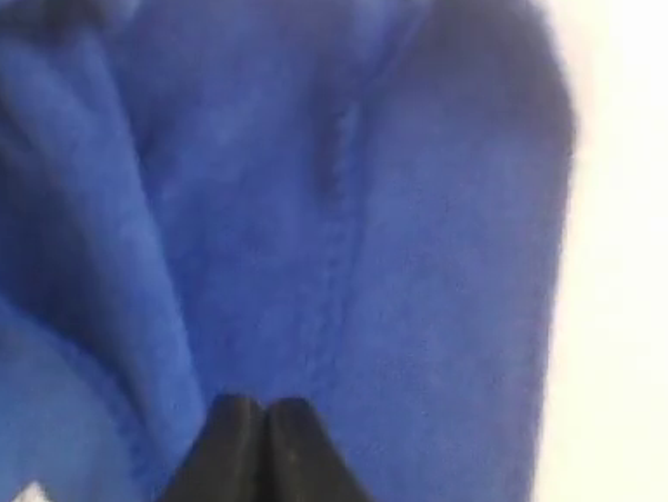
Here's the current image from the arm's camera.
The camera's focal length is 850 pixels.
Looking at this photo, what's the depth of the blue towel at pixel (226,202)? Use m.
Close to 0.187 metres.
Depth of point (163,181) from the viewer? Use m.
The camera is 0.185 metres from point (163,181).
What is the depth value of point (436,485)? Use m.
Depth: 0.183 metres.
